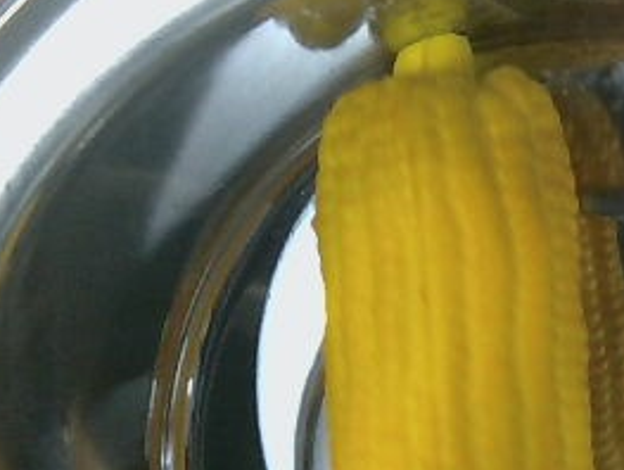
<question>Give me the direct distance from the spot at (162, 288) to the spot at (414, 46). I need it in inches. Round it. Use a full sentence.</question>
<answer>Going straight from the spot at (162, 288) to the spot at (414, 46) covers 3 inches.</answer>
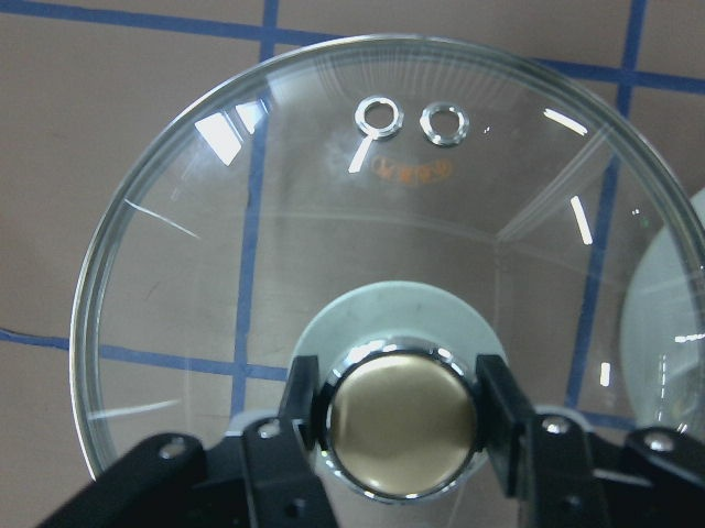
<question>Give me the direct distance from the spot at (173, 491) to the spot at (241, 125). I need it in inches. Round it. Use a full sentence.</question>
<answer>Going straight from the spot at (173, 491) to the spot at (241, 125) covers 6 inches.</answer>
